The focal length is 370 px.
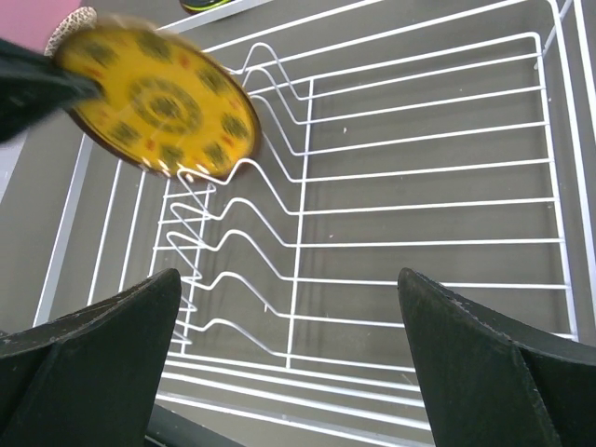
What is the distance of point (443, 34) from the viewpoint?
0.34m

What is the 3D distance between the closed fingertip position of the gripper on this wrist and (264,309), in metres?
0.20

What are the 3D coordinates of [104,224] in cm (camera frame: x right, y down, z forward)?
(-24.8, -0.2, 46.5)

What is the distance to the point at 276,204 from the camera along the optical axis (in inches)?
14.25

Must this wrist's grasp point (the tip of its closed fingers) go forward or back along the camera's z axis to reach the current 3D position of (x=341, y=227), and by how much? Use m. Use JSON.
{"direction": "forward", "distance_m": 0.177}

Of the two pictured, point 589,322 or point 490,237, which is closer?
point 589,322

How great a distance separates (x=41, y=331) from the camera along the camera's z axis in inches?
3.29

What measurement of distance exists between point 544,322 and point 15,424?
0.927 feet

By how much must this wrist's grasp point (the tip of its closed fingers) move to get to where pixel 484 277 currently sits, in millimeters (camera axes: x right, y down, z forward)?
(141, 17, 117)

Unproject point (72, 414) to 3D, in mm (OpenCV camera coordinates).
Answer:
(-48, 40, 76)

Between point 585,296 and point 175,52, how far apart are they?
0.31 metres

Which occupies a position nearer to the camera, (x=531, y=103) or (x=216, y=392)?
(x=531, y=103)

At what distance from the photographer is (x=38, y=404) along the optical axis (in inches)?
2.60

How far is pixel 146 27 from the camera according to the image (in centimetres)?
22.0

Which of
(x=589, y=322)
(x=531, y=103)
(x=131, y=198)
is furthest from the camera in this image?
(x=131, y=198)

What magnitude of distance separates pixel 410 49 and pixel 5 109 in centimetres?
33.1

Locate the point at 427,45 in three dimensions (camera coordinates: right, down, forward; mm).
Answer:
(122, -170, 340)

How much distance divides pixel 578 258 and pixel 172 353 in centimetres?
35.5

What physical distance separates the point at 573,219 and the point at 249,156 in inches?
9.53

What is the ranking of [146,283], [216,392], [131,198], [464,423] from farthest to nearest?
[131,198]
[216,392]
[146,283]
[464,423]

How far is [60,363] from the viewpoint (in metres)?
0.07

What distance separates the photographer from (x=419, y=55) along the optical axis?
1.116ft

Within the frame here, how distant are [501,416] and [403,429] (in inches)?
8.50

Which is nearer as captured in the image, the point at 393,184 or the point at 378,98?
the point at 393,184

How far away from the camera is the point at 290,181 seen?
36.2 cm

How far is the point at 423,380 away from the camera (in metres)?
0.12

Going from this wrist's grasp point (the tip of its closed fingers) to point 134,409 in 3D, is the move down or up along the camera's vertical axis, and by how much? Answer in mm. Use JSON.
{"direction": "down", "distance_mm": 33}
